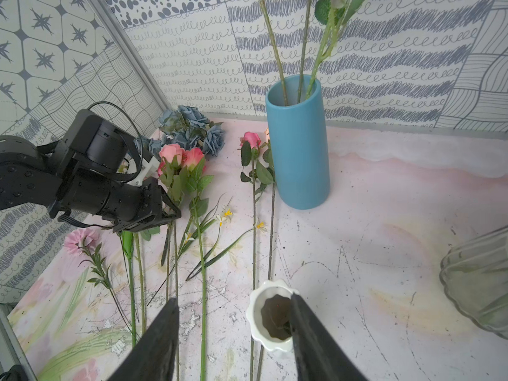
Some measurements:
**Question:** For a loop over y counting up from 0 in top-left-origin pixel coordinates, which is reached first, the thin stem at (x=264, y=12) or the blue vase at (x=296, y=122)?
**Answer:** the thin stem

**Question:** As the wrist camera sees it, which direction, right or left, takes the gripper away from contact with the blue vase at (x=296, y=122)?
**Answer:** left

